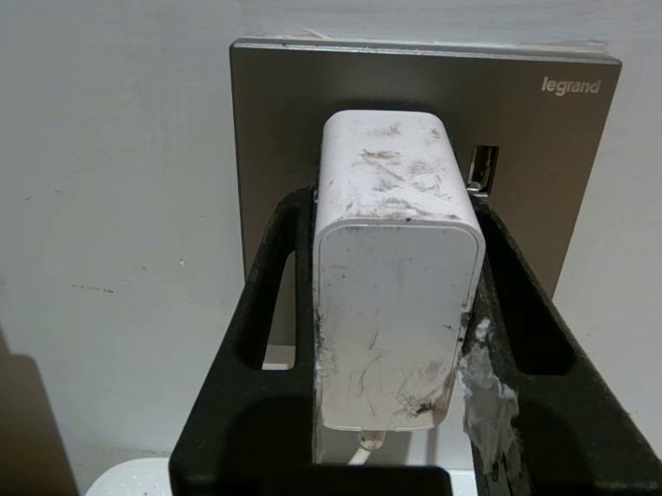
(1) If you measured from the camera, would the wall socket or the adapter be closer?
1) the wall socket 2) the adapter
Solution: 2
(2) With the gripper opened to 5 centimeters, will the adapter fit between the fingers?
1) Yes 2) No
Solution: 1
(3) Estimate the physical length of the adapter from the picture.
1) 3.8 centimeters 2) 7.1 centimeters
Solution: 2
